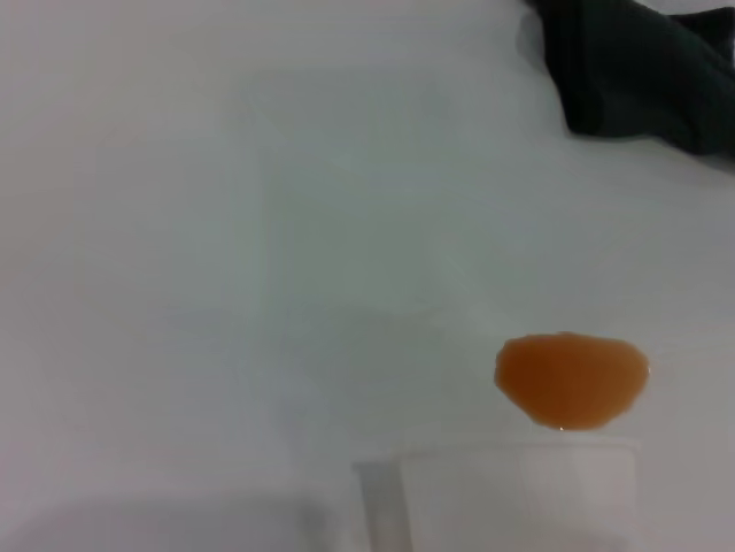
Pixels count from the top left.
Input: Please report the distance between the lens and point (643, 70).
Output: 12.4 inches
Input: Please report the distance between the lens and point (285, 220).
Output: 11.6 inches
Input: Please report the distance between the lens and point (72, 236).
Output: 11.3 inches
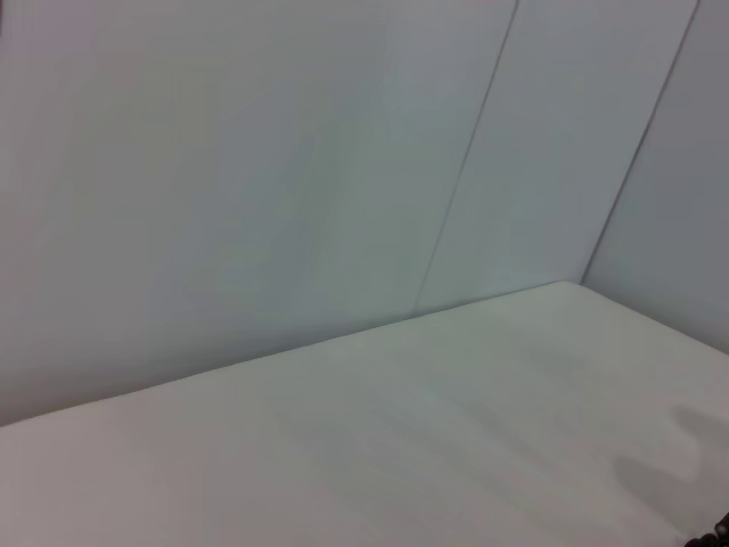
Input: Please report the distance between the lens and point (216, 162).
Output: 16.6 inches
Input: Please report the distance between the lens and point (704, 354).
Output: 32.2 inches
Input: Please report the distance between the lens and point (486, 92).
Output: 23.3 inches
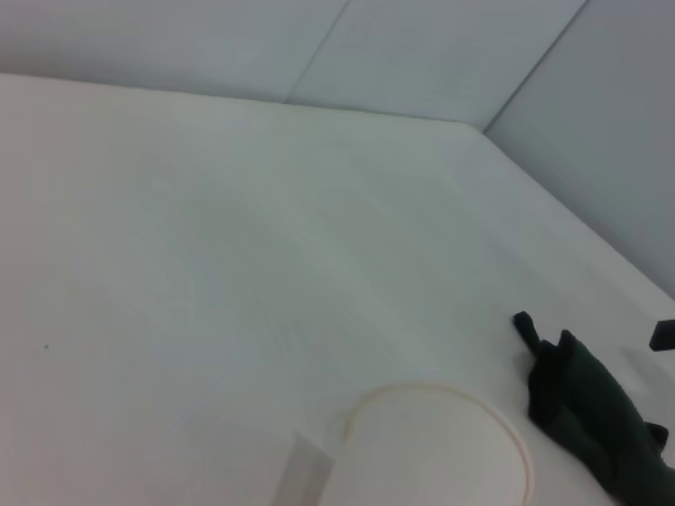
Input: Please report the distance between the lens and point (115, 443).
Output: 10.6 inches
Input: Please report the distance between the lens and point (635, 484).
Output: 17.2 inches
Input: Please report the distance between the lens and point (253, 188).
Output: 18.8 inches
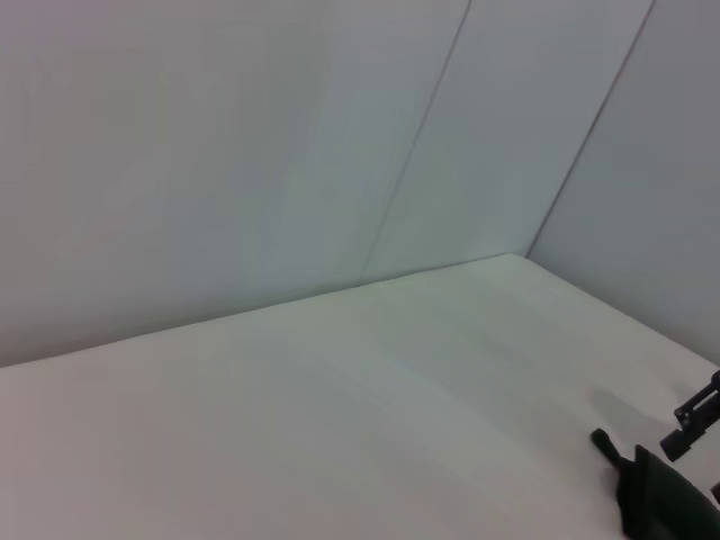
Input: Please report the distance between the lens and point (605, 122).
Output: 34.3 inches
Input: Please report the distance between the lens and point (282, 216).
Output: 20.4 inches
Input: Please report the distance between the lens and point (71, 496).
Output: 12.7 inches
